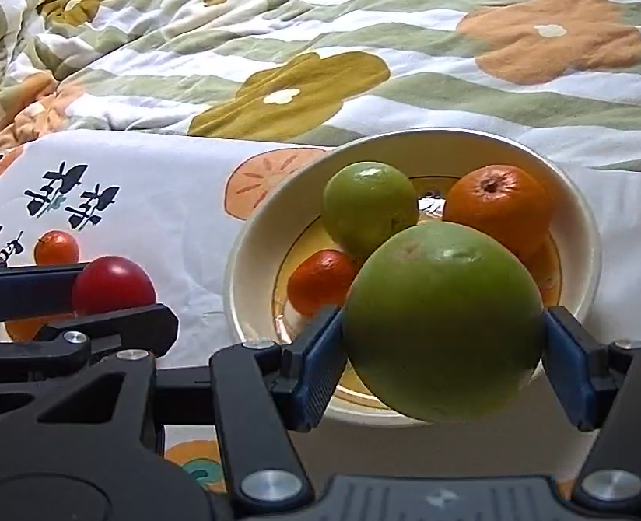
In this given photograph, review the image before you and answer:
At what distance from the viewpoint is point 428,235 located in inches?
5.14

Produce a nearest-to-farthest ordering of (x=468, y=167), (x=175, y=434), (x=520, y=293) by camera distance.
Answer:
(x=520, y=293), (x=175, y=434), (x=468, y=167)

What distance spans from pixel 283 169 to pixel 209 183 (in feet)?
0.200

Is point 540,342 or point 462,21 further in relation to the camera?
point 462,21

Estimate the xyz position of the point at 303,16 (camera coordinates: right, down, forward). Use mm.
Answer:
(-44, -458, 1036)

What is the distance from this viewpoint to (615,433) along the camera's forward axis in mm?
67

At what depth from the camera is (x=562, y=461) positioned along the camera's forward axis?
0.781 feet

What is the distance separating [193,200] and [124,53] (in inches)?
34.28

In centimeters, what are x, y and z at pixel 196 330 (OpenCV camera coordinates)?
(-7.7, 4.4, 35.1)

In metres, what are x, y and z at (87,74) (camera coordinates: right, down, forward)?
(-0.519, -0.376, 1.138)

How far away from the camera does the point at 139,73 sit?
1065mm

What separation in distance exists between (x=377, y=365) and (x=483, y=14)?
87.2 cm

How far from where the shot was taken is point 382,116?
724 millimetres

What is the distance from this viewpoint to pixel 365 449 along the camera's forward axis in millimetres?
273

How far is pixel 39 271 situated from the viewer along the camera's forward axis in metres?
0.193

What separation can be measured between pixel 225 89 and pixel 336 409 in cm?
77.1

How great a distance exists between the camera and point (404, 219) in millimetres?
314

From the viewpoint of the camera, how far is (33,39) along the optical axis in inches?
45.26

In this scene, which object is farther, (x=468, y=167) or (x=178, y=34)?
(x=178, y=34)

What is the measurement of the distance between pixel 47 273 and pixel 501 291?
15.8 cm

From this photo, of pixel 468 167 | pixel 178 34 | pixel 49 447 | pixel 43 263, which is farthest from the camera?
pixel 178 34

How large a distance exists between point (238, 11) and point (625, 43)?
2.458 feet
